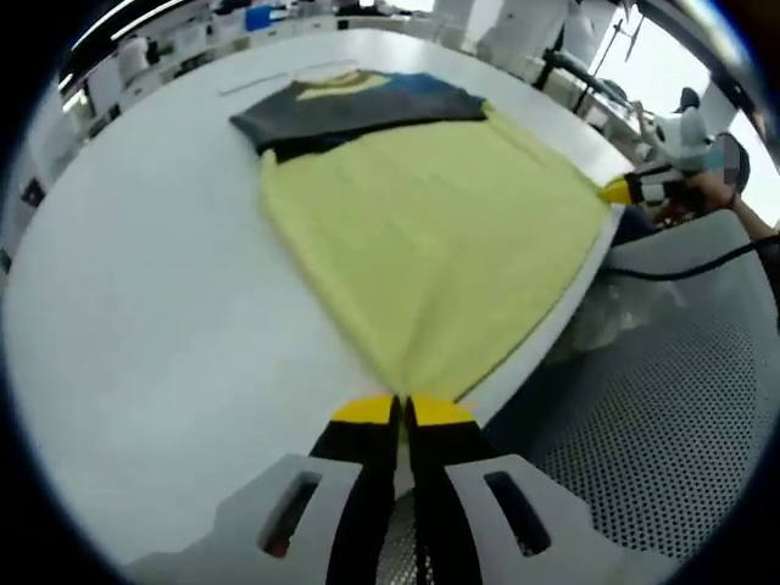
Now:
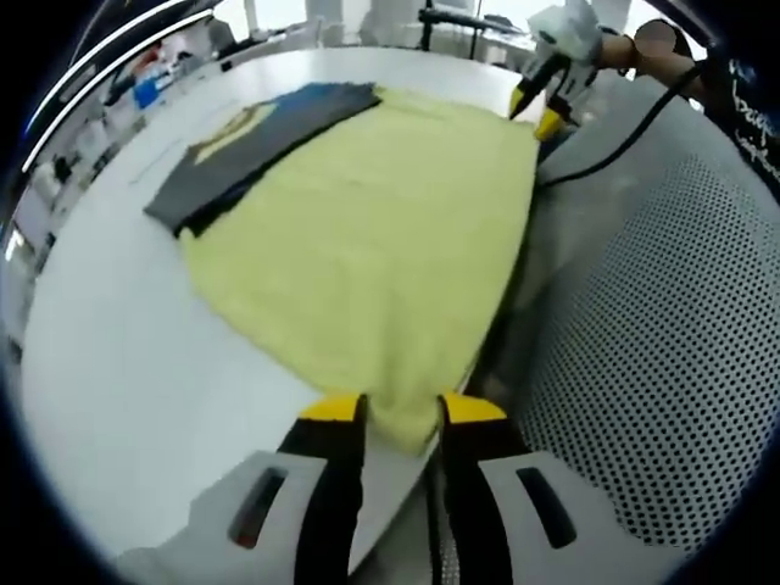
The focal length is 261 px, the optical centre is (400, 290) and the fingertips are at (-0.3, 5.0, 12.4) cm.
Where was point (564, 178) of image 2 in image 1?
[630, 273]
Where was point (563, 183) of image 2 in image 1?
[628, 276]
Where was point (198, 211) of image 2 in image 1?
[289, 139]
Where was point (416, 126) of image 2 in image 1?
[513, 158]
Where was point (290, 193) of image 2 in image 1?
[381, 162]
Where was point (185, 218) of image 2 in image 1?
[275, 140]
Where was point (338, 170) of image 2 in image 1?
[431, 161]
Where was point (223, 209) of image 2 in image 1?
[314, 149]
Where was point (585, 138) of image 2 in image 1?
[660, 244]
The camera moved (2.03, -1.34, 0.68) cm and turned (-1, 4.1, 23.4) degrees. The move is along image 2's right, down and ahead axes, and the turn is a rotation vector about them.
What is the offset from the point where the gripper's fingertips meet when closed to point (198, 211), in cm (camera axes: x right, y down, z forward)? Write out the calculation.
Match in image 1: (289, 139)
Lens distortion: too large to triangulate
Depth by eye: about 17.6 cm
Right of the camera: about -18.4 cm
Down from the camera: about -7.2 cm
From the fingertips = (right, down, depth) - fingertips = (-18.4, -7.2, 17.6) - (-0.3, 5.0, 12.4) = (-18.1, -12.2, 5.2) cm
Between the fingers? no
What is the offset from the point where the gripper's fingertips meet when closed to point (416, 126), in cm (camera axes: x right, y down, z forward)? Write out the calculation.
Match in image 1: (513, 158)
Lens distortion: too large to triangulate
Depth by eye: about 24.9 cm
Right of the camera: about 1.8 cm
Down from the camera: about -18.3 cm
From the fingertips = (right, down, depth) - fingertips = (1.8, -18.3, 24.9) - (-0.3, 5.0, 12.4) = (2.1, -23.3, 12.5) cm
Between the fingers? no
